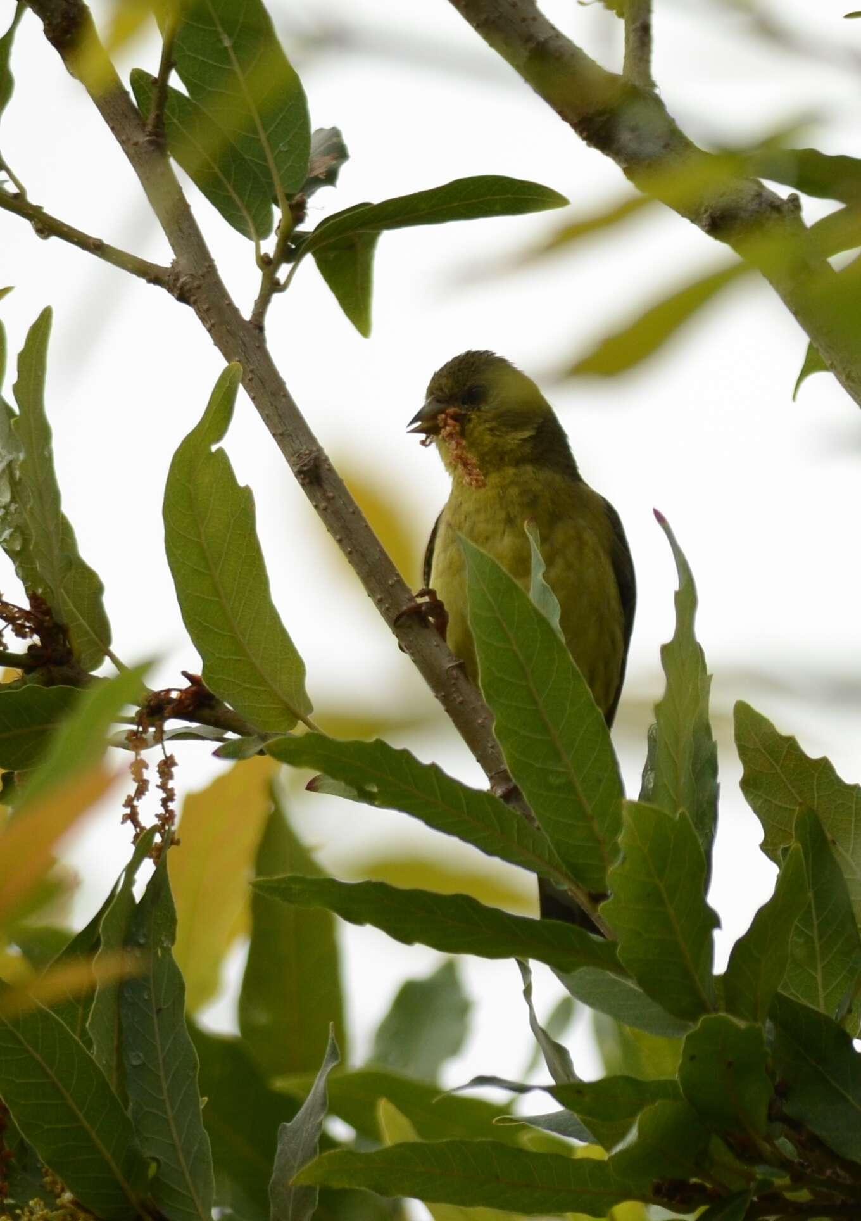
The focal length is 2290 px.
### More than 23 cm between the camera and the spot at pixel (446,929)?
Yes

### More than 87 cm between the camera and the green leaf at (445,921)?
No

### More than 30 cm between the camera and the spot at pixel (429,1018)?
Yes

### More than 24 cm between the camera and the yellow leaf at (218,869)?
Yes

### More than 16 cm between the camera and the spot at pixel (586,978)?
Yes

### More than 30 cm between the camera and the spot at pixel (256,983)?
Yes

